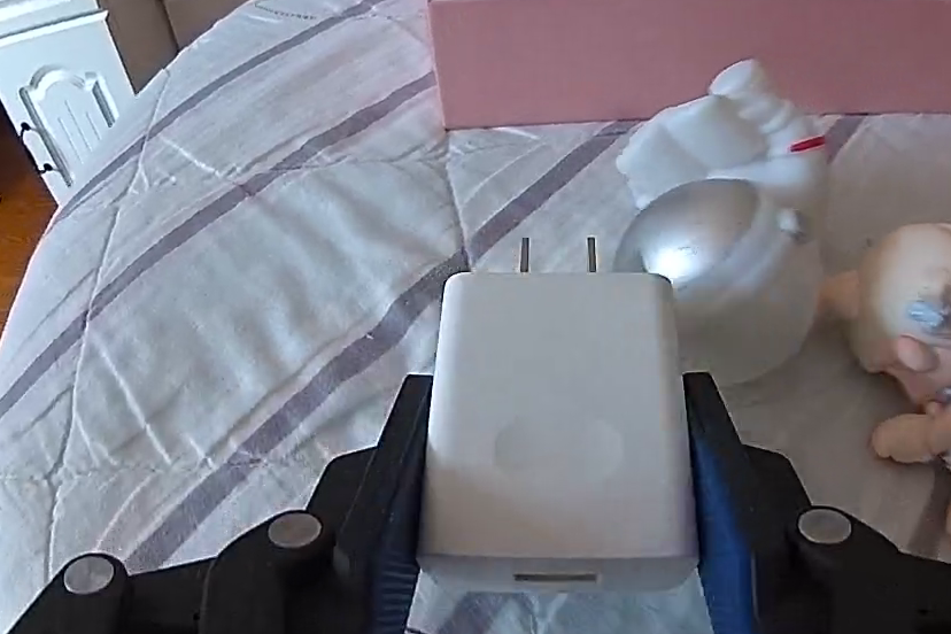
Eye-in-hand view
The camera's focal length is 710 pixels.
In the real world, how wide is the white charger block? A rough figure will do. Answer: 4 centimetres
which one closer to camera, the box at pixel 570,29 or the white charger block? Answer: the white charger block
